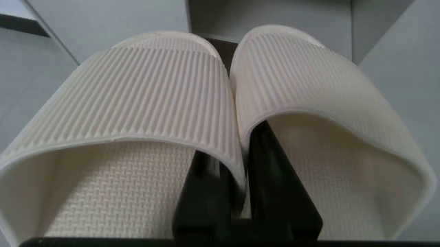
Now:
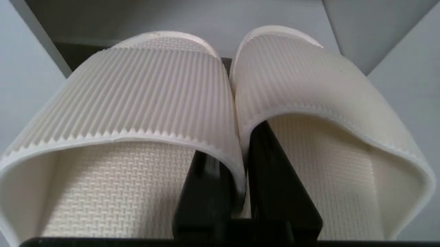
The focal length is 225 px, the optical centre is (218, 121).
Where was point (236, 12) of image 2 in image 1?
[289, 19]
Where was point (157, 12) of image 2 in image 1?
[241, 15]
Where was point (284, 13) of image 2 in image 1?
[321, 21]
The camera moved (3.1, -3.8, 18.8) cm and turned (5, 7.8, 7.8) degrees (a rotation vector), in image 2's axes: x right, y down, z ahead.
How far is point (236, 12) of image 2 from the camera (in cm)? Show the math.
Match in image 1: (289, 19)
Lens distortion: small
Without the rotation = (289, 19) rotated by (-5, -7.8, -7.8) degrees = (243, 38)
Parallax in y = 38 − 12 = 26 px
Pixels from centre = 38 − 121 = -83 px
Depth = (focal length × move down − pixels from centre × move ahead) ÷ parallax = (225 × (-3.8) − (-83) × 18.8) ÷ 26 = (-855 − (-1560.4)) ÷ 26 = 705.4 ÷ 26 = 27.1 cm
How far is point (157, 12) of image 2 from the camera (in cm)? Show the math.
Match in image 1: (241, 15)
Lens distortion: small
Without the rotation = (241, 15) rotated by (-5, -7.8, -7.8) degrees = (197, 38)
Parallax in x = 197 − 157 = 40 px
Pixels from centre = 197 − 218 = -21 px
Depth = (focal length × move right − pixels from centre × move ahead) ÷ parallax = (225 × 3.1 − (-21) × 18.8) ÷ 40 = (697.5 − (-394.8)) ÷ 40 = 1092.3 ÷ 40 = 27.3 cm
